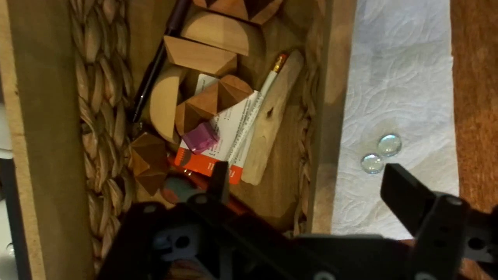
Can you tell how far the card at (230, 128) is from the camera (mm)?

260 mm.

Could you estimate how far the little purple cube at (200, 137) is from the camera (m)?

0.25 m.

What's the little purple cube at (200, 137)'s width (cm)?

3 cm.

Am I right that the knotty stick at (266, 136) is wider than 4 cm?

No.

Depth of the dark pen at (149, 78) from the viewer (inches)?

10 in.

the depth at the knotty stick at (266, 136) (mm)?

254 mm.

